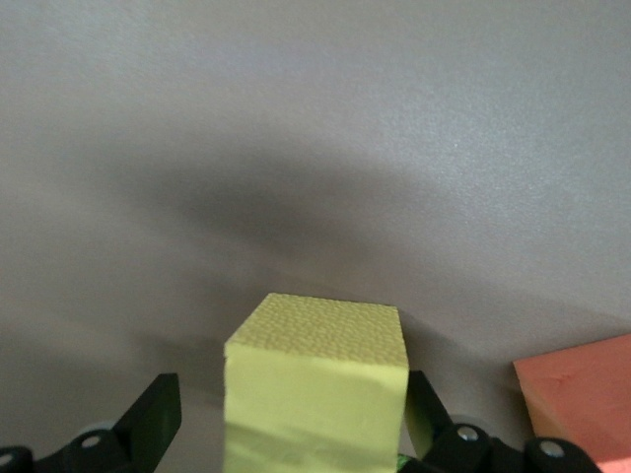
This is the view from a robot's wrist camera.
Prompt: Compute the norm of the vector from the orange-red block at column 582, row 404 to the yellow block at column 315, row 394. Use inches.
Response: 3.6 inches

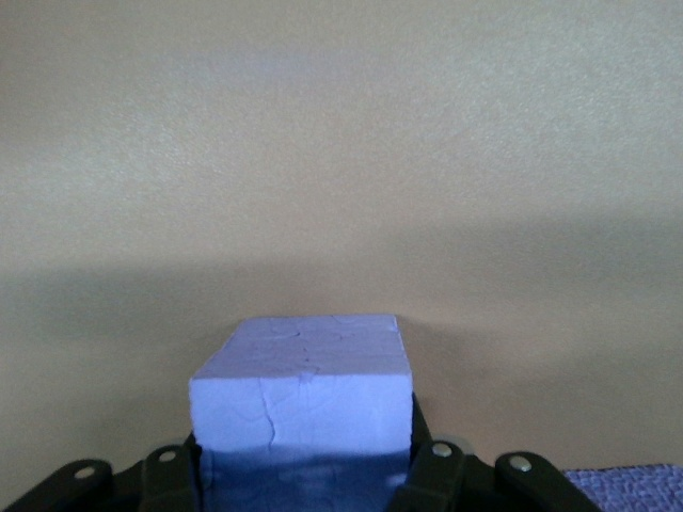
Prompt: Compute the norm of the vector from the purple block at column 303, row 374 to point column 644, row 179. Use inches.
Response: 5.6 inches

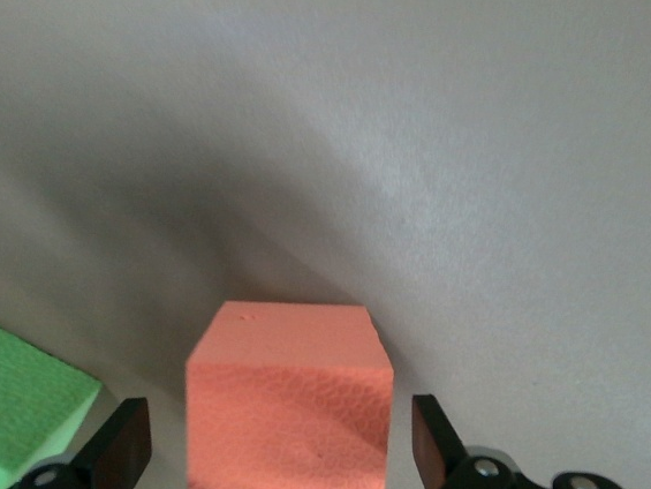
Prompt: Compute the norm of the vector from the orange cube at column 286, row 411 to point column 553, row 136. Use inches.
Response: 5.6 inches

